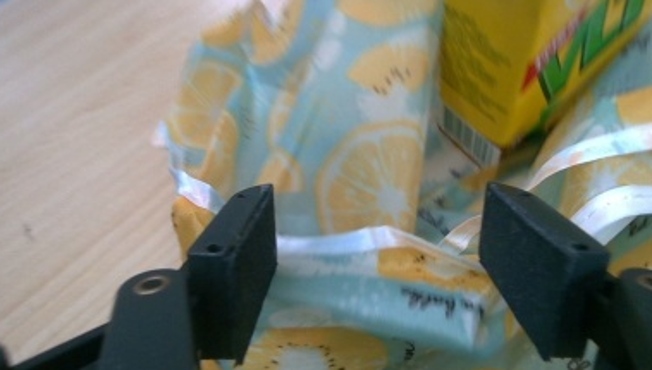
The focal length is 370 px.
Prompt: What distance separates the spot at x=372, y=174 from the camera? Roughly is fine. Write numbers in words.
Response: Thirteen centimetres

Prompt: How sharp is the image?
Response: Soft and somewhat blurry.

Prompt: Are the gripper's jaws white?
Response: No, they're black.

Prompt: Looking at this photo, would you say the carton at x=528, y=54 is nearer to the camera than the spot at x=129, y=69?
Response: Yes

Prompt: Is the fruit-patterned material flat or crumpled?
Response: The fruit-patterned material is crumpled and folded.

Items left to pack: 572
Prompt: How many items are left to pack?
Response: 572 items

